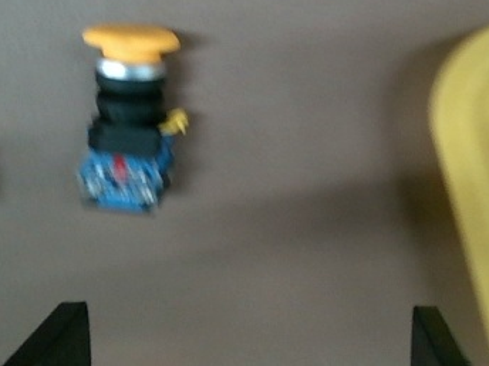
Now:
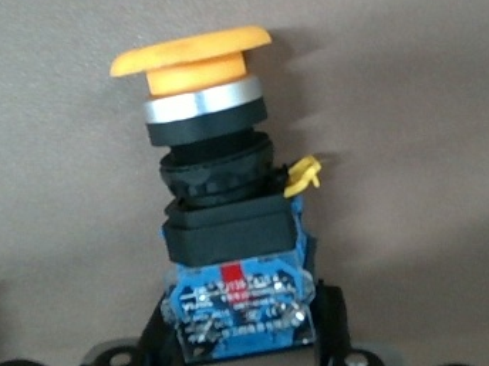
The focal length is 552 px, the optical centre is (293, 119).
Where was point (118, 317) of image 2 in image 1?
[70, 178]
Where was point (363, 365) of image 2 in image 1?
on the gripper
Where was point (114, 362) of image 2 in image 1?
on the gripper
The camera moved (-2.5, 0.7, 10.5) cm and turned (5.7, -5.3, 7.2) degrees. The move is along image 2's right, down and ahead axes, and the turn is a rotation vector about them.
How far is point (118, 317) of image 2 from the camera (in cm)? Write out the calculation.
Same point in image 1: (70, 178)
Lens distortion: small
With the camera's turn undone = (70, 178) rotated by (-5.7, 5.3, -7.2) degrees = (136, 256)
Shift in y = 256 - 317 = -61 px
Pixels from centre = 256 - 119 = 137 px
Depth = (focal length × move down - pixels from centre × move ahead) / shift = (552 × 0.7 - 137 × 10.5) / (-61) = (386.4 - 1438.5) / (-61) = -1052.1 / (-61) = 17.2 cm
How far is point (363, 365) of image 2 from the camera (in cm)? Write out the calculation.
Same point in image 1: it moves with the camera, so can't triangulate
Estimated depth ≈ 11.4 cm
